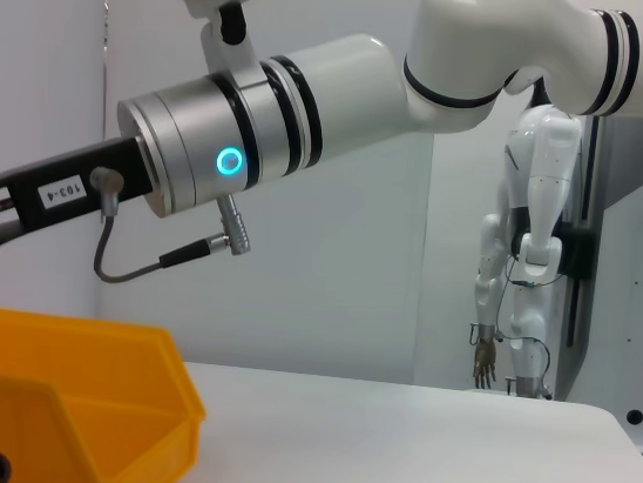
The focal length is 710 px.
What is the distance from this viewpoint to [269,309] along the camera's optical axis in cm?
88.0

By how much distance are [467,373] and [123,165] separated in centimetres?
233.7

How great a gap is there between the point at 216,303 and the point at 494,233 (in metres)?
1.554

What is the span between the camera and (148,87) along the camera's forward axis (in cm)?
87.8

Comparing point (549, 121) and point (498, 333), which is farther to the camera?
point (498, 333)

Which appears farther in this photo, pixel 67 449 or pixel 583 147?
pixel 583 147

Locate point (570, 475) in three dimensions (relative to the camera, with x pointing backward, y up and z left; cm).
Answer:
(-60.8, -19.8, -21.1)

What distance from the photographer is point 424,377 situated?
2665 millimetres

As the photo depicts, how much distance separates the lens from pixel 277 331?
34.69 inches

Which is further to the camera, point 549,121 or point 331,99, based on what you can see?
point 549,121

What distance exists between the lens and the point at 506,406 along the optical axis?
76.9 centimetres

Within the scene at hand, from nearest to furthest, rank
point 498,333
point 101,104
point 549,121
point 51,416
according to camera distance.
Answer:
point 51,416 < point 101,104 < point 549,121 < point 498,333

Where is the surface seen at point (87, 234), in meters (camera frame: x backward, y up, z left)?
(-0.871, 0.008, 0.284)

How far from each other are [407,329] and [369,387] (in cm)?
9.6

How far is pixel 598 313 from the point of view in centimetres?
195.1

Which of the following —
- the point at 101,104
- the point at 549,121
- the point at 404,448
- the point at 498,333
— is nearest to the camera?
the point at 404,448

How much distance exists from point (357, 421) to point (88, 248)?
1.315 ft

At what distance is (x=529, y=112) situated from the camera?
1969 millimetres

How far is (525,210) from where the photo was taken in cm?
202.7

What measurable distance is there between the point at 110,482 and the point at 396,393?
1.416ft

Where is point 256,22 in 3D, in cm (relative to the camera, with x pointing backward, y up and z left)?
(-85.0, 25.7, 7.7)

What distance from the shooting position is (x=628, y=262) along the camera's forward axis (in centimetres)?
191.6

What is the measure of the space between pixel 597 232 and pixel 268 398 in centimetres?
144.0
